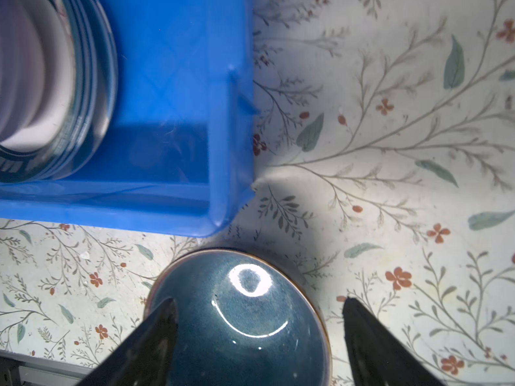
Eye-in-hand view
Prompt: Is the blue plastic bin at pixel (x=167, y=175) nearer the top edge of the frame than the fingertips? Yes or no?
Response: Yes

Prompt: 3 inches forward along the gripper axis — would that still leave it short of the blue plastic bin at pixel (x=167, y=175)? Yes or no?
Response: Yes

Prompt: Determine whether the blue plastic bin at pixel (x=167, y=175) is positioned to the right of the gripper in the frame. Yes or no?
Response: No

